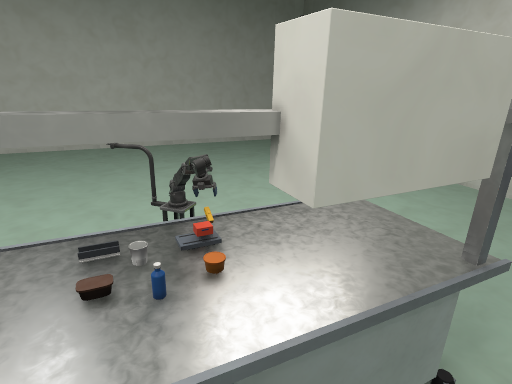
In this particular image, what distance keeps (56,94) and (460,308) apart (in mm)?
8893

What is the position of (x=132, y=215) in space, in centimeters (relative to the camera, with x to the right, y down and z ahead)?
(-167.7, 31.9, 426.8)

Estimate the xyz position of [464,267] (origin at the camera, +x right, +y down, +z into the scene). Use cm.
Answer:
(102.7, 37.2, 154.9)

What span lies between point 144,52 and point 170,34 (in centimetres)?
84.8

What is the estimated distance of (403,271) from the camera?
4.922 ft

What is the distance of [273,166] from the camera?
0.891m

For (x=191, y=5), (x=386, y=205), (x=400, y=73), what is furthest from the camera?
(x=191, y=5)

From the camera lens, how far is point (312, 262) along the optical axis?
155.5 cm

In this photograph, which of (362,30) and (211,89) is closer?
(362,30)

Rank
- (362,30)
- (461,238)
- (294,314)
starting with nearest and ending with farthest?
(362,30) < (294,314) < (461,238)

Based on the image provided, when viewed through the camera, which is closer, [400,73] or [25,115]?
[25,115]

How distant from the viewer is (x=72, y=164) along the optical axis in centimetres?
674.6

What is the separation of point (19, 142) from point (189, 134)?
1.068 ft

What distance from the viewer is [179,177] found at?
2.008m

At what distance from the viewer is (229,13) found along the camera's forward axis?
882.3 cm

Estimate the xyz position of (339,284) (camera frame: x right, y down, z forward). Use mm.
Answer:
(369, 408, 1388)

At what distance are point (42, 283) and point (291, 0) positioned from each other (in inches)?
410.17

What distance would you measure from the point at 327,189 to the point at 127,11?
29.362ft

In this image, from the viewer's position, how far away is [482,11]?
538.7 cm

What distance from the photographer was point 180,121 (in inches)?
28.11

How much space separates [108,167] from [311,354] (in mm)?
6369

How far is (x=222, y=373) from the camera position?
36.56 inches

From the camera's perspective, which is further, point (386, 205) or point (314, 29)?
point (386, 205)
